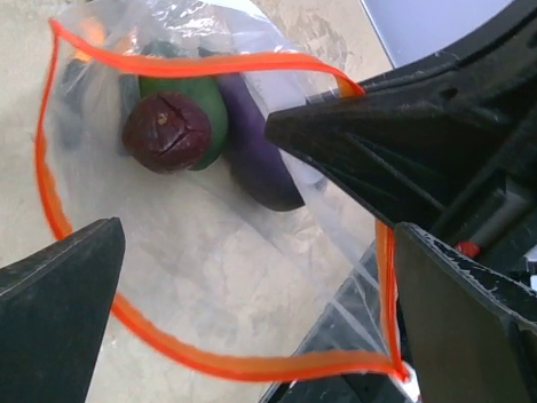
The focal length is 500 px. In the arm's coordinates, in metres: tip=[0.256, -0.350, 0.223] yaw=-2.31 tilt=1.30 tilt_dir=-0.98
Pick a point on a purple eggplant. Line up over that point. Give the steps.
Purple eggplant: at (259, 171)
Where the gripper would land: (38, 285)
Offset right in the picture: about 0.129 m
Offset up in the picture: about 0.090 m
Picture right, in the arm's axes = (cos(yaw), sin(yaw)) = (cos(-2.31), sin(-2.31)) = (-0.674, -0.739)
Picture up, in the arm's axes = (-sin(yaw), cos(yaw)) = (0.739, -0.674)
Move = offset right * picture right + offset up * picture up = 0.129 * (-0.674, -0.739) + 0.090 * (0.739, -0.674) = (-0.020, -0.156) m
Goal = tip + move = (0.256, -0.350) + (-0.020, -0.156) = (0.236, -0.506) m
Length of the move = sqrt((-0.020)^2 + (-0.156)^2) = 0.157 m
Lined up before moving (within 0.02 m)? 0.157 >= 0.02, so no
